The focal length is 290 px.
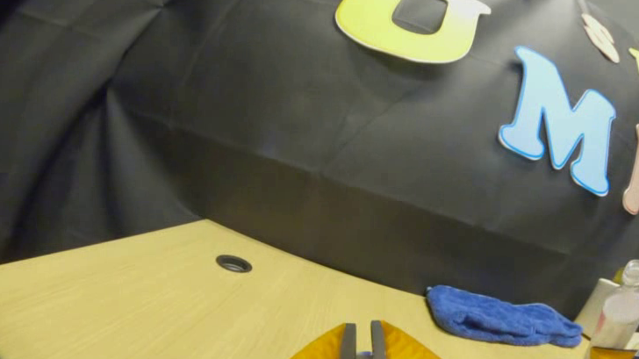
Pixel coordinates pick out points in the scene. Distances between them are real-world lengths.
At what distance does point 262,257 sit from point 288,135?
267 millimetres

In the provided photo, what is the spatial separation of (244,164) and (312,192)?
0.505 feet

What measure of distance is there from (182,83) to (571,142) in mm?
904

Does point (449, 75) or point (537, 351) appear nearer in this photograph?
point (537, 351)

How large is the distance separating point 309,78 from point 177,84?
0.961 feet

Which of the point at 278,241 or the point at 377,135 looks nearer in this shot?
the point at 377,135

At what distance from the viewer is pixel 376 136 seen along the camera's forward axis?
0.522 m

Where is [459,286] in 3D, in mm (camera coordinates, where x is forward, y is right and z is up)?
(502, 295, -258)

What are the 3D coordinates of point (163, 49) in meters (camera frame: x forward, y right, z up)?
(0.519, -0.375, 0.350)

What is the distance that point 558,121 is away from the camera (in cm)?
46.9

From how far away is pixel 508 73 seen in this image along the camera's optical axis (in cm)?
49.7

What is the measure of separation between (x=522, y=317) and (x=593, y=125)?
577mm

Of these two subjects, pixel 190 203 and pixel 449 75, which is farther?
pixel 190 203

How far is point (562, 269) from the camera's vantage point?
0.453m

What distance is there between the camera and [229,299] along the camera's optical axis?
11.94 inches

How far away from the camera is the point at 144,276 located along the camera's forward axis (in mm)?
272

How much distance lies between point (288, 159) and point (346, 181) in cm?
12.2

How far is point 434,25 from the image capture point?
524 millimetres

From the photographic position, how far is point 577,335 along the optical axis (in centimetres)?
30.6

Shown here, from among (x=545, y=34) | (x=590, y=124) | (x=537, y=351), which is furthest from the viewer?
(x=545, y=34)

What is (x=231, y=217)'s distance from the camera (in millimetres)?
577

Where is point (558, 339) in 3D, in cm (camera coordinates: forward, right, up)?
(31.3, 46.8, -35.5)

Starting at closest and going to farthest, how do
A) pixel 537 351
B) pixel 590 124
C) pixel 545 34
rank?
pixel 537 351, pixel 590 124, pixel 545 34
